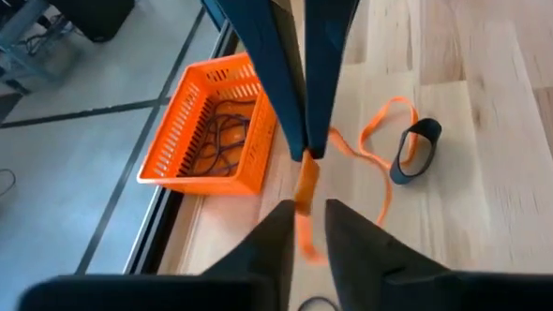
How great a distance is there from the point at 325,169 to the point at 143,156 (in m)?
1.76

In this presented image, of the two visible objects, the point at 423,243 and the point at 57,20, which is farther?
the point at 57,20

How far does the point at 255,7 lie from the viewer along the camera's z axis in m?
0.09

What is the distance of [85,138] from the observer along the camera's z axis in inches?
87.10

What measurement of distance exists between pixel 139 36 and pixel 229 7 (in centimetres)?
319.4

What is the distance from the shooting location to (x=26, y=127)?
8.872 feet

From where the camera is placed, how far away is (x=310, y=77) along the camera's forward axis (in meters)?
0.09

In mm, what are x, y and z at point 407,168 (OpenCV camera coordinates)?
(106, 10, 242)

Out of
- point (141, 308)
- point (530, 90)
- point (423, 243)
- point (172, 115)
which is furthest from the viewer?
point (172, 115)

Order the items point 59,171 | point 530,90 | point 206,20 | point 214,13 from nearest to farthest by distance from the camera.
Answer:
point 530,90, point 214,13, point 59,171, point 206,20

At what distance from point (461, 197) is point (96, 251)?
1779 millimetres

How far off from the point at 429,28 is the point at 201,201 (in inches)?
11.75

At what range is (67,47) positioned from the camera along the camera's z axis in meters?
3.41

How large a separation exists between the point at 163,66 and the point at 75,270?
149.4 centimetres

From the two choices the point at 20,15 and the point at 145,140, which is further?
the point at 20,15

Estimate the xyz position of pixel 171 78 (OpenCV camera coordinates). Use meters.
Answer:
(-0.754, -0.553, 2.201)

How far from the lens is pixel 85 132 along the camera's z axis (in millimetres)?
2262

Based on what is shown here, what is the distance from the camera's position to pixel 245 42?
0.298 ft

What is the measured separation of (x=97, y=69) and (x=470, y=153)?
322.1 centimetres

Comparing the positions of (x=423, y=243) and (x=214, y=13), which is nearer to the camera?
(x=423, y=243)

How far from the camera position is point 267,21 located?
0.286ft

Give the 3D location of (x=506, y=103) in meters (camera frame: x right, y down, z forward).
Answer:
(0.186, -0.042, 0.239)

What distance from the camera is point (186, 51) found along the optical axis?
7.663ft
